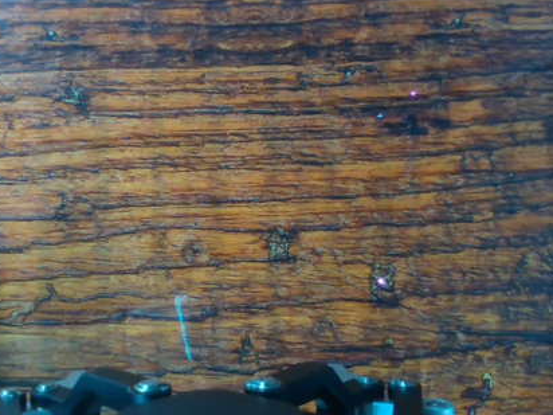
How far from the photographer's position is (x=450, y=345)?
0.437m

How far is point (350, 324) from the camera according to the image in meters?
0.430

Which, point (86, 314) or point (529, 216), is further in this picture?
point (529, 216)

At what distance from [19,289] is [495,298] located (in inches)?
13.00

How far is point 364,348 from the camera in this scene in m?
0.431

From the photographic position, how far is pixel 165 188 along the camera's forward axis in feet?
1.366

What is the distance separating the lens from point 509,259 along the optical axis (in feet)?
1.448

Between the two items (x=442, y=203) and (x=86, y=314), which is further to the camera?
(x=442, y=203)

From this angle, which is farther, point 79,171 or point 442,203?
point 442,203

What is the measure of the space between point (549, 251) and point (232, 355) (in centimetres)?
23.2

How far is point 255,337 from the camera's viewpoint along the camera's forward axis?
42.3 centimetres

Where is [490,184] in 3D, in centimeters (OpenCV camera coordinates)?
(14.8, -1.6, 44.0)

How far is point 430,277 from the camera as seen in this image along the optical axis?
1.429ft

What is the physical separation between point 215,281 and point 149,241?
0.054m

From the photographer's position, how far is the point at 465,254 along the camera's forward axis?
43.8cm

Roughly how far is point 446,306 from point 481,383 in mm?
58

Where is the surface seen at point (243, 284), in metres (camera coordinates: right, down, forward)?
(-0.023, 0.053, 0.422)

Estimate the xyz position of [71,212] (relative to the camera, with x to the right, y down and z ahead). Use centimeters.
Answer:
(-14.1, 0.4, 40.9)

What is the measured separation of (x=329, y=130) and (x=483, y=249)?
0.135 metres

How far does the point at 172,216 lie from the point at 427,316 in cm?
19.0

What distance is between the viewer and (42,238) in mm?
407
